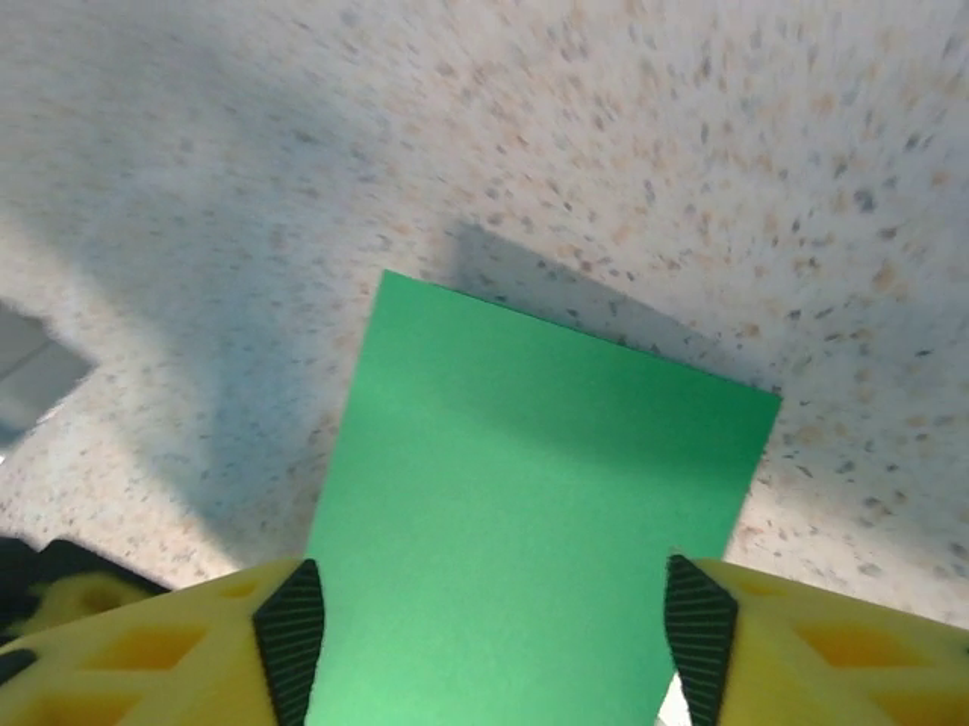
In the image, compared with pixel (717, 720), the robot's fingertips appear higher.
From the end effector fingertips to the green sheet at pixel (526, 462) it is 46 mm.
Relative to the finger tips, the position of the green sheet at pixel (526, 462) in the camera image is higher.
